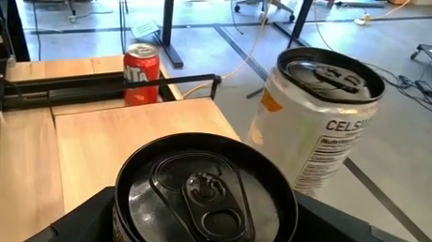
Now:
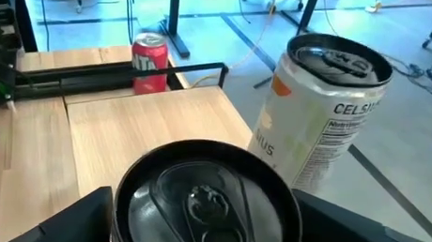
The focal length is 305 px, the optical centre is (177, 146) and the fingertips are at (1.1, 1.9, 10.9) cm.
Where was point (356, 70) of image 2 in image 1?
[348, 86]
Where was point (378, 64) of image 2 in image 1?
[369, 79]
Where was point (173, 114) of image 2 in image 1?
[164, 126]
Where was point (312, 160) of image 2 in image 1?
[304, 178]
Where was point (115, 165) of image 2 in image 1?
[103, 179]
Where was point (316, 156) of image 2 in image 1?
[308, 173]
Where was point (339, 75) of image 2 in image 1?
[331, 91]
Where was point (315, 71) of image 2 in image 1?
[306, 86]
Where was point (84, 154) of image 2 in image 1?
[71, 167]
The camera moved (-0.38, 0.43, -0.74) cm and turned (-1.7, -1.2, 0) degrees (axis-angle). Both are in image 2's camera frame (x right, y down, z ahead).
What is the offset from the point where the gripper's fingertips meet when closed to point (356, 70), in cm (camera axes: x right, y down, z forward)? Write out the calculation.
Same point in image 1: (348, 86)
Lens distortion: small
Without the rotation = (348, 86) rotated by (1.7, 1.2, 0) degrees = (358, 76)
Parallax in y = 76 − 70 = 6 px, too small to triangulate
Depth by eye ≈ 15.5 cm
Right of the camera = (x − centre x) × depth ÷ focal length = (356 − 177) × 15.5 ÷ 305 = 9.1 cm
Down from the camera = (y − centre y) × depth ÷ focal length = (70 − 146) × 15.5 ÷ 305 = -3.9 cm
Offset = (right, down, depth) − fingertips = (9.1, -3.9, 15.5) − (1.1, 1.9, 10.9) = (8.0, -5.8, 4.6) cm
Between the fingers? no
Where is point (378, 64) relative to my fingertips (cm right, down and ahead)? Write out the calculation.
Same point in image 1: (369, 79)
Lens distortion: small
Without the rotation = (369, 79) rotated by (1.7, 1.2, 0) degrees = (379, 68)
Parallax in y = 68 − 64 = 4 px, too small to triangulate
Depth by eye ≈ 16.2 cm
Right of the camera = (x − centre x) × depth ÷ focal length = (378 − 177) × 16.2 ÷ 305 = 10.7 cm
Down from the camera = (y − centre y) × depth ÷ focal length = (64 − 146) × 16.2 ÷ 305 = -4.4 cm
Offset = (right, down, depth) − fingertips = (10.7, -4.4, 16.2) − (1.1, 1.9, 10.9) = (9.6, -6.3, 5.3) cm
Between the fingers? no
